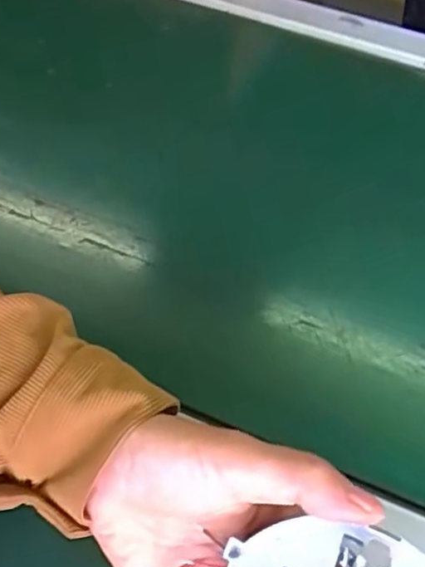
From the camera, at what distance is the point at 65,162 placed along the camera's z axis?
989 mm

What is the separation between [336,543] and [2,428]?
156mm

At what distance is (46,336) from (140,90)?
56.3 cm

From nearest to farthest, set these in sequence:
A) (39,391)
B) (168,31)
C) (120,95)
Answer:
1. (39,391)
2. (168,31)
3. (120,95)

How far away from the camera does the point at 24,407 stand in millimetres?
286

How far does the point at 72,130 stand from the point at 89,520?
73.8 cm

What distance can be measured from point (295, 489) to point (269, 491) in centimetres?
1.1

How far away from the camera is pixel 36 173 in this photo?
1015mm

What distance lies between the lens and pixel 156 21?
2.141ft

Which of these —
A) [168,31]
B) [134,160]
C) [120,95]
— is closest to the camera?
[168,31]

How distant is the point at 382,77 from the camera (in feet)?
2.794

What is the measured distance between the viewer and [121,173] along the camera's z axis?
991 mm

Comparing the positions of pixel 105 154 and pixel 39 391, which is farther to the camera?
pixel 105 154

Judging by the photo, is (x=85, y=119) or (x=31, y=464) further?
(x=85, y=119)

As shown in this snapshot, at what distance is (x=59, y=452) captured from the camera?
0.288 metres

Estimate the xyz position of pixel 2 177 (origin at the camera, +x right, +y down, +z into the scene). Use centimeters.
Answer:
(-36.0, -18.2, 101.1)

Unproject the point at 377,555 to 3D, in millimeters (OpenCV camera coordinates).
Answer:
(65, 109, 261)

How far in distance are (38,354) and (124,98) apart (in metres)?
0.610

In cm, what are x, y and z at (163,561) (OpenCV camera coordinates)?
(-2.4, 13.0, 29.4)

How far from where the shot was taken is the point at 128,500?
11.21 inches

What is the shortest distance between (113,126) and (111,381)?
684 mm

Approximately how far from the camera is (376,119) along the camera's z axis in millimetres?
911
